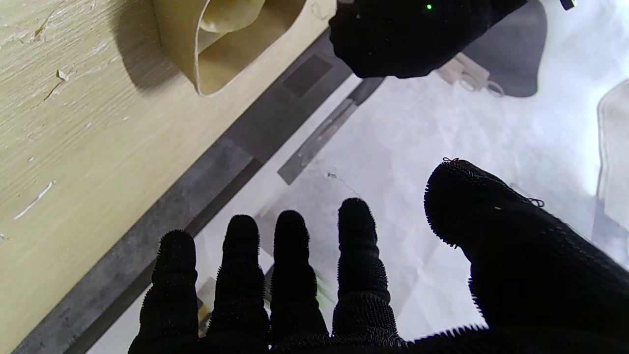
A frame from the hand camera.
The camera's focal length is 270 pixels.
Q: How much further away from here is the point at (56, 320) than the container at (206, 64)?
[a] 21.0 centimeters [b] 43.2 centimeters [c] 5.0 centimeters [d] 10.2 centimeters
A: d
Q: Is the point at (284, 45) nearer to the camera than the point at (43, 82), or the other way round?
[a] the point at (284, 45) [b] the point at (43, 82)
A: b
Q: Estimate how far from the lens the point at (115, 247) is.
[a] 40.0 centimeters [b] 80.0 centimeters
A: a
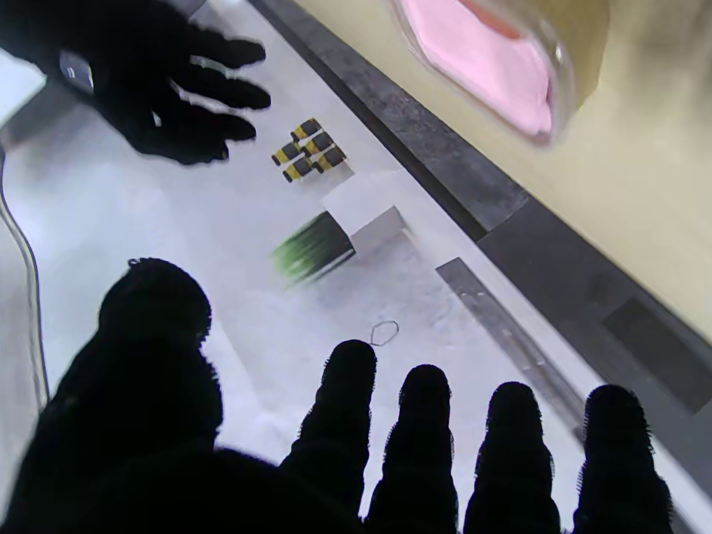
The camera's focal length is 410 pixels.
Q: Is the point at (363, 214) nearer to the camera than the point at (609, 115), or the other way round?
[a] the point at (363, 214) [b] the point at (609, 115)
A: b
Q: Estimate how far from the lens the point at (645, 210) is.
[a] 27.0 centimeters [b] 53.9 centimeters
A: a
